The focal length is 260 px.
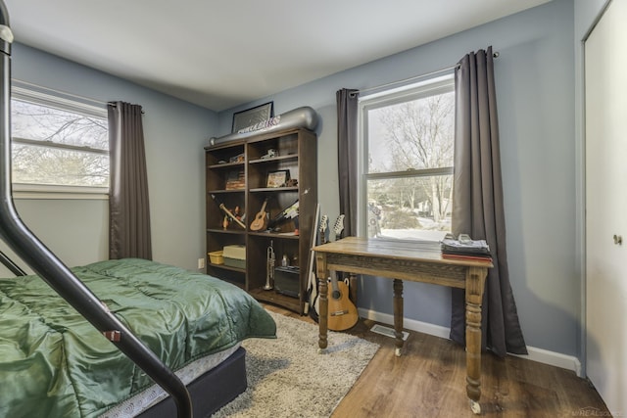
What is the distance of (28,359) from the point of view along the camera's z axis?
2.72 feet

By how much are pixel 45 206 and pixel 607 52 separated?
3.95 metres

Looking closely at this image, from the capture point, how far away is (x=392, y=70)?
7.57ft

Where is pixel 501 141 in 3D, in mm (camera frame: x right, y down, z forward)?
(1339, -482, 1859)

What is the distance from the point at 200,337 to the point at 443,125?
2.24 metres

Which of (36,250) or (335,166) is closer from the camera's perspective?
(36,250)

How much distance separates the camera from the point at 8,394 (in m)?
0.74

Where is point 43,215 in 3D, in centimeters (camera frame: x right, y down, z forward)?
(-230, 6, 222)

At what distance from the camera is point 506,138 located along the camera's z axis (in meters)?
1.84

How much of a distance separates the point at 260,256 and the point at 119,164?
171 cm

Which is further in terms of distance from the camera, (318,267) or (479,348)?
(318,267)

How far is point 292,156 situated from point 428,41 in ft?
4.94

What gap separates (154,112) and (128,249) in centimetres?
154

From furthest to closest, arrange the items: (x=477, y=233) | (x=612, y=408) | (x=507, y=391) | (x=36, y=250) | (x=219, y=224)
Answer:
(x=219, y=224) → (x=477, y=233) → (x=507, y=391) → (x=612, y=408) → (x=36, y=250)

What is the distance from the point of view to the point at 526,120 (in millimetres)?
1781

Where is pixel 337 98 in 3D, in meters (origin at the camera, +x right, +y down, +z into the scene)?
(0.23, -1.06, 2.49)

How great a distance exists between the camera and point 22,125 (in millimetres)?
2156

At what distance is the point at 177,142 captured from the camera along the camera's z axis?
3182 mm

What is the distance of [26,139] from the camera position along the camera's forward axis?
7.17 ft

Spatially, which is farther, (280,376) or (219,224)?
(219,224)

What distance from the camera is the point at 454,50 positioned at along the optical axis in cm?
203

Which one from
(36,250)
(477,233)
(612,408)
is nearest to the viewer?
(36,250)

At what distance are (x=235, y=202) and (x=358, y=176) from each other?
178 cm
